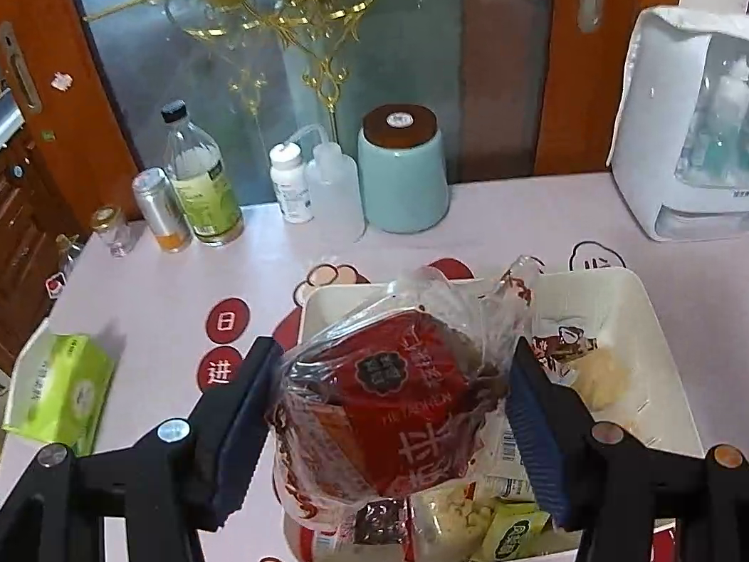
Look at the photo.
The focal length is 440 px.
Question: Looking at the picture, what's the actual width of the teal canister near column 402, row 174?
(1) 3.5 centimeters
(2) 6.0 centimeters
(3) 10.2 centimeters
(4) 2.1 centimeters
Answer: (3)

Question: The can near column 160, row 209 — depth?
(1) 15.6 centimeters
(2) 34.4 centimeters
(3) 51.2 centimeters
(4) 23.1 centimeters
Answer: (3)

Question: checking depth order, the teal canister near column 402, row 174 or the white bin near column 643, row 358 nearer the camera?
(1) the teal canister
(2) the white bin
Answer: (2)

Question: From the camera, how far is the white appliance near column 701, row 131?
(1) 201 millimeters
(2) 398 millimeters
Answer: (2)

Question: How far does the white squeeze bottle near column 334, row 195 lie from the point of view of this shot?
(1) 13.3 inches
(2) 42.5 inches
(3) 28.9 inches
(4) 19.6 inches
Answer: (4)

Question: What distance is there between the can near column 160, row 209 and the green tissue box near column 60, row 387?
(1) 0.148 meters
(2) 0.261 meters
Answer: (2)

